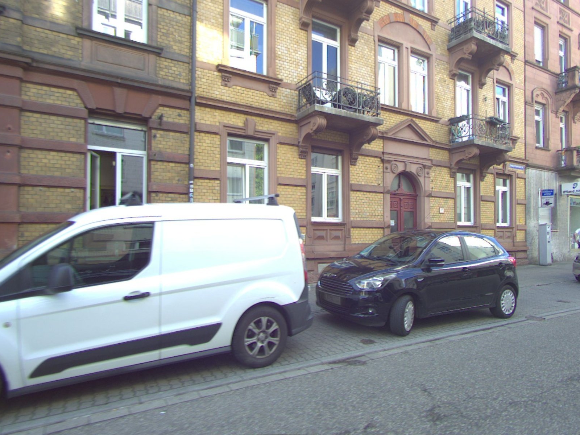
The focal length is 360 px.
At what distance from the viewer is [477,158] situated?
556 inches

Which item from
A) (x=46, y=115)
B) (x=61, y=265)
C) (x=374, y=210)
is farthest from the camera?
(x=374, y=210)

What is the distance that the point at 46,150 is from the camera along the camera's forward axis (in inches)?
271

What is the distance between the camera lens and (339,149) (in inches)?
425

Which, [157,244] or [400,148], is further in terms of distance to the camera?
[400,148]

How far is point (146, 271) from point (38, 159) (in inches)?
203

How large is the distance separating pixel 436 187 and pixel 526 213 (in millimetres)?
5899

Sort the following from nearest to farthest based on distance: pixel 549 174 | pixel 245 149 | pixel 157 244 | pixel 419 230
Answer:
1. pixel 157 244
2. pixel 245 149
3. pixel 419 230
4. pixel 549 174

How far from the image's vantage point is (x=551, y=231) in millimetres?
17033

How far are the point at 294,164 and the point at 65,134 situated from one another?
5.37 m

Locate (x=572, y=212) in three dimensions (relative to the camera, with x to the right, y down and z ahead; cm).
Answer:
(1497, -25, 1916)

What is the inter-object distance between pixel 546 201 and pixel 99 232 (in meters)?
17.3

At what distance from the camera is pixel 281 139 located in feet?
31.4

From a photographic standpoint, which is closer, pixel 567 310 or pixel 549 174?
pixel 567 310

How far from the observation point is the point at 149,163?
7932 millimetres

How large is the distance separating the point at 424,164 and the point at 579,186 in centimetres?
944

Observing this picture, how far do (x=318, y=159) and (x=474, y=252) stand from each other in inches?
324

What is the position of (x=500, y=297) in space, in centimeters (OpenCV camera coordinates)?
(374, 137, 641)

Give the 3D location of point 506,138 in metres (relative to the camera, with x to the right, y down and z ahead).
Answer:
(9.20, -3.23, 15.38)

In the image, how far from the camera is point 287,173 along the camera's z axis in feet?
31.9

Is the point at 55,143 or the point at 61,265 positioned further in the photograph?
the point at 55,143

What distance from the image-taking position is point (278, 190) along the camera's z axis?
9.53 metres

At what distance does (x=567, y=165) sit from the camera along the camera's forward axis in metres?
16.6
